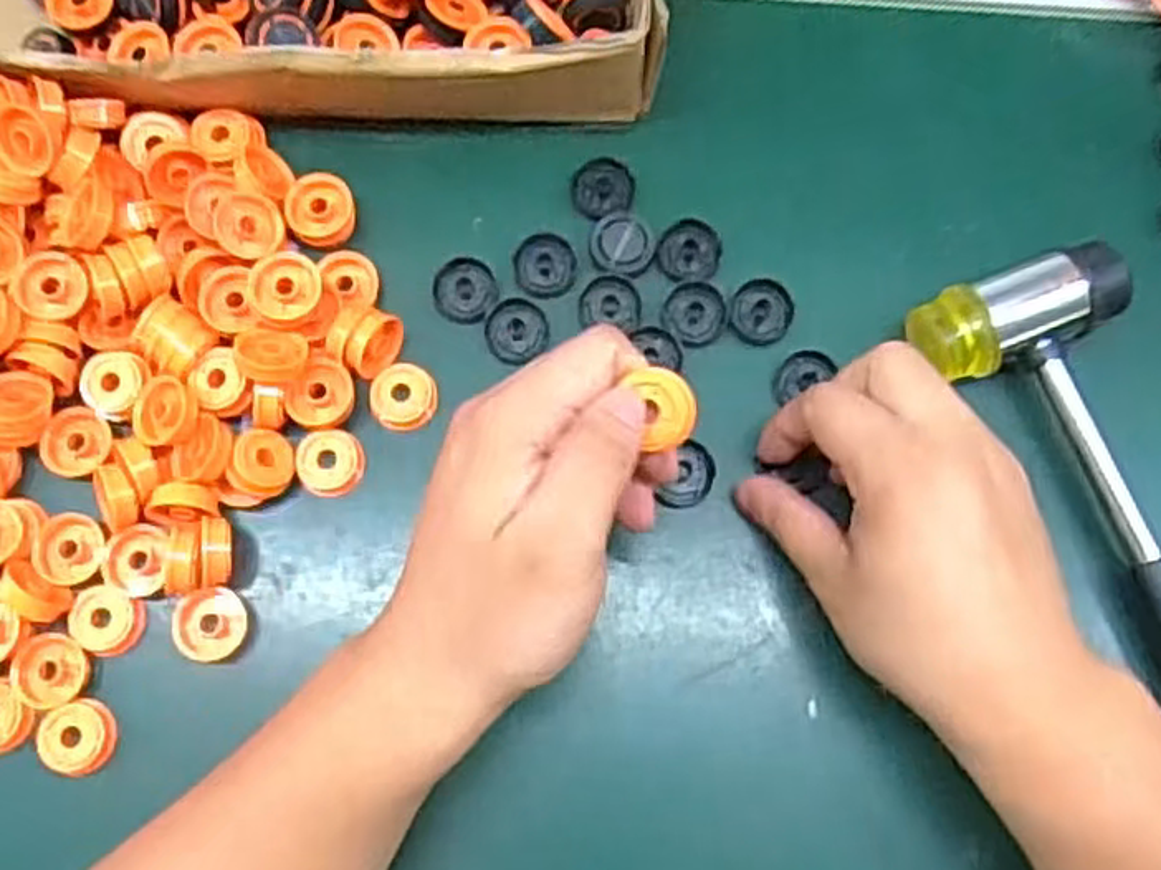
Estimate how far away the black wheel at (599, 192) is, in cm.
43.8
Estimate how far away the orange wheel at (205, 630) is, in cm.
39.5
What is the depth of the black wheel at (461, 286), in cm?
42.8
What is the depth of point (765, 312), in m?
0.422
